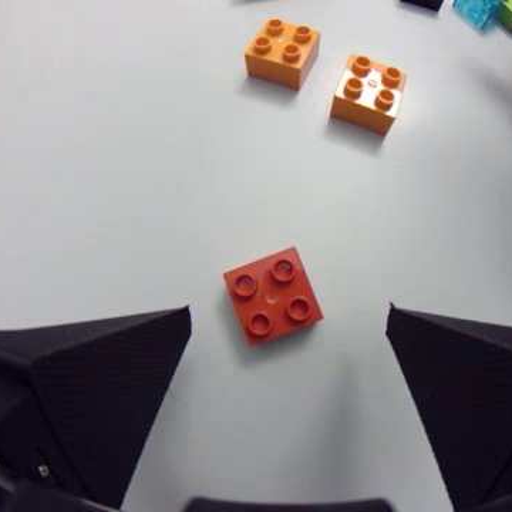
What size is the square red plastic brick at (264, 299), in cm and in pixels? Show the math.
True span ≈ 3.1 cm
Edge pixels: (235, 311), (309, 282)
Span in pixels = √((309 - 235)² + (311 - 282)²) = 79 px
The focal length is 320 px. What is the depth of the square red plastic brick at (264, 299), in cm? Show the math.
Distance = focal length · true span / span in pixels = 320 · 3.1 / 79 = 12.6 cm
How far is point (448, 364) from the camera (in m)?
0.071
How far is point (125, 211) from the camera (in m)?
0.151
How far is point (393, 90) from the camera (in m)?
0.143
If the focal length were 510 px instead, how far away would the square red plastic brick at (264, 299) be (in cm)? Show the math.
Distance = focal length · true span / span in pixels = 510 · 3.1 / 79 = 20.0 cm
